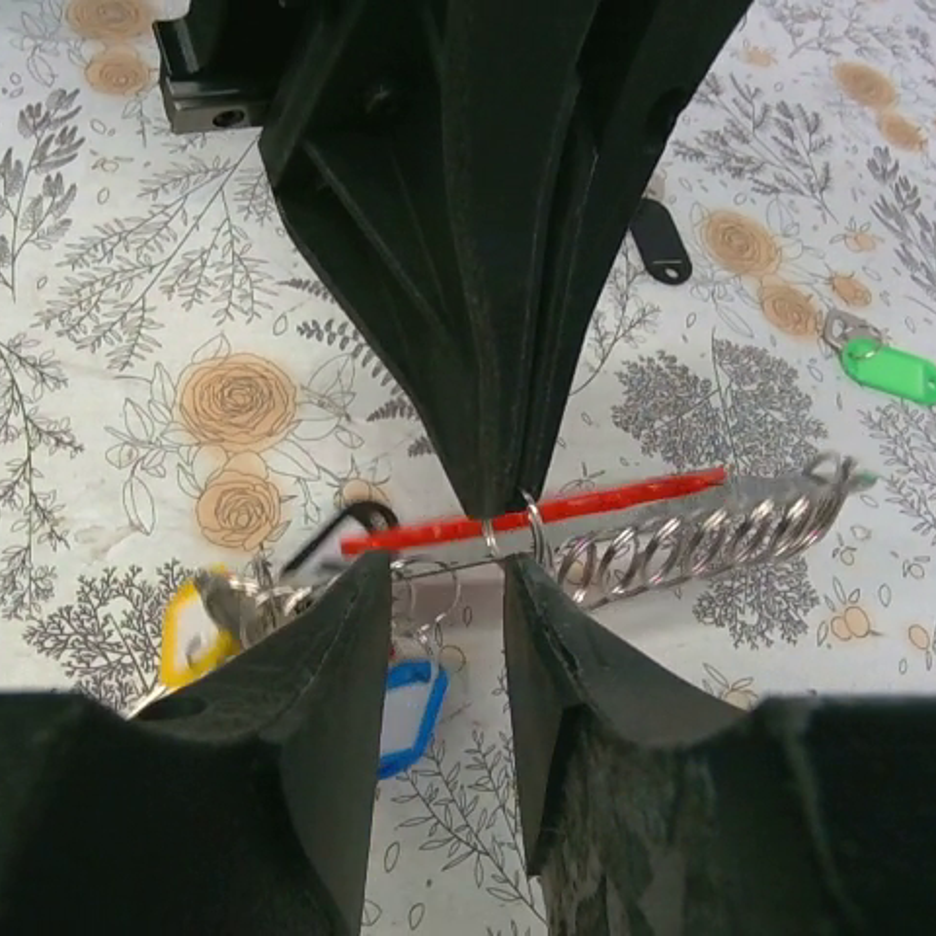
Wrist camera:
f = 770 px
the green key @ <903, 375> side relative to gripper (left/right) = right
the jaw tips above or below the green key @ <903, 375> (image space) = below
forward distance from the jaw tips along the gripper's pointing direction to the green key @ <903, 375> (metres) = 0.16
